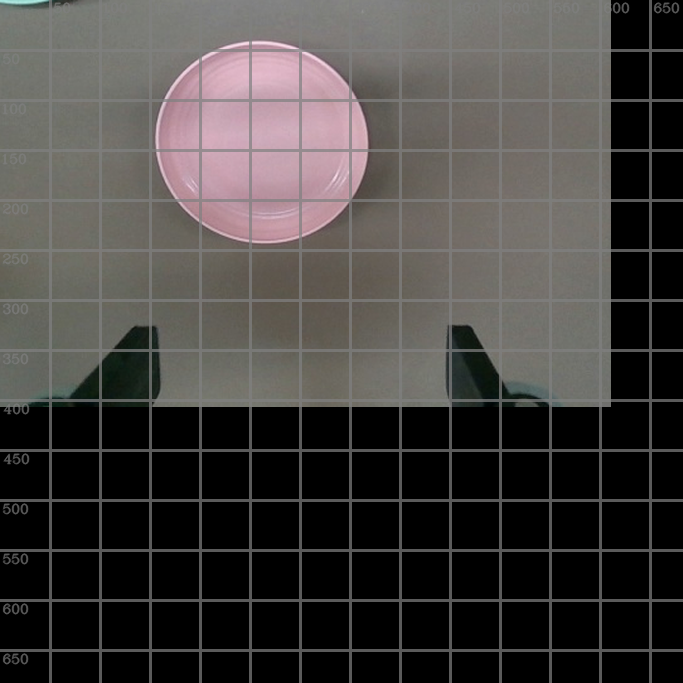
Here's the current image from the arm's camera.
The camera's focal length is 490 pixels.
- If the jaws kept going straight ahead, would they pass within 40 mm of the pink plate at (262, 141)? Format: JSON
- {"answer": false}
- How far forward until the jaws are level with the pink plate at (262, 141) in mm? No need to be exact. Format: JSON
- {"answer_mm": 322}
